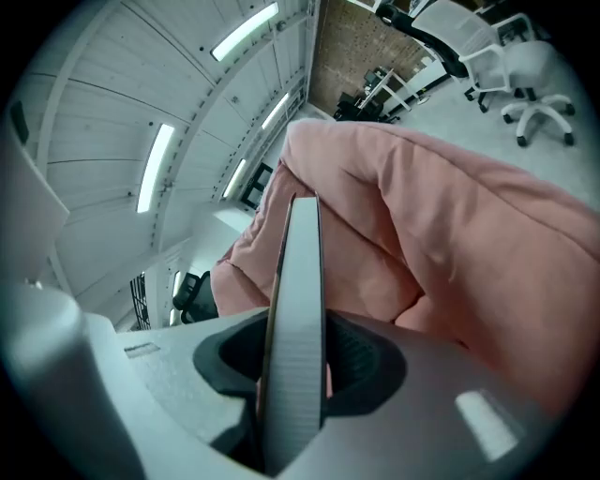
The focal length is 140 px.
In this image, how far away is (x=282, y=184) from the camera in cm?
38.7

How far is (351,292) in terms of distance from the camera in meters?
0.32

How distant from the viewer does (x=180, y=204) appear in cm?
268.4

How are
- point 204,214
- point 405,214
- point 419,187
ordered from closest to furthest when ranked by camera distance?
point 419,187, point 405,214, point 204,214

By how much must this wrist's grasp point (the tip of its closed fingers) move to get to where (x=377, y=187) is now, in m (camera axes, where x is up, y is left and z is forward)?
(0.139, -0.131, 0.094)

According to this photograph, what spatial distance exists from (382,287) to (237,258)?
1.446 ft

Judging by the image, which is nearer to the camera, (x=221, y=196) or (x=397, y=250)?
(x=397, y=250)

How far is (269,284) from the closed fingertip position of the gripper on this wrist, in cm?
36.6

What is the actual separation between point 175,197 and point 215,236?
1498 mm

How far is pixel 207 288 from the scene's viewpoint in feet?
3.64

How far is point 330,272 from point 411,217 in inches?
9.72

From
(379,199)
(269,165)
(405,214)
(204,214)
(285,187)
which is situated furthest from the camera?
(269,165)

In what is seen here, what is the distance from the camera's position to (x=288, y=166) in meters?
0.38

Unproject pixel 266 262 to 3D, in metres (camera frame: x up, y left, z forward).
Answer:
(-0.066, 0.100, 0.428)

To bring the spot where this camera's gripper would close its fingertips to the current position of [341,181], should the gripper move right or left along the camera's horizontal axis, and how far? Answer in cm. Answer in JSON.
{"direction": "right", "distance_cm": 8.5}

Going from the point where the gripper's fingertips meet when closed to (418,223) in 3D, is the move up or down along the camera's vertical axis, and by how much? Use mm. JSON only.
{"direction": "up", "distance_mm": 73}

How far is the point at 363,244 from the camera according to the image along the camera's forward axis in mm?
299

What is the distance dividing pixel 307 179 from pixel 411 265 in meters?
0.29

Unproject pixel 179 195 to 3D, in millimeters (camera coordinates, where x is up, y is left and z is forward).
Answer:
(996, 2633, 2482)

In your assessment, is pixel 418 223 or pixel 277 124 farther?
pixel 277 124

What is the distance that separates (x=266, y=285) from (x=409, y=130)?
507 mm

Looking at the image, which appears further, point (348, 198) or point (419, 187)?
point (348, 198)

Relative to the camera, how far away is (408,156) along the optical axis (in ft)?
0.44

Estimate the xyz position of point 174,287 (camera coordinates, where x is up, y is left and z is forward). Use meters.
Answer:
(-1.539, 4.094, 3.635)

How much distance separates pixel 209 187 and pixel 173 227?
1.47 meters

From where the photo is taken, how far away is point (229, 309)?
0.42 metres

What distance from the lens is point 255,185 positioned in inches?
192.40
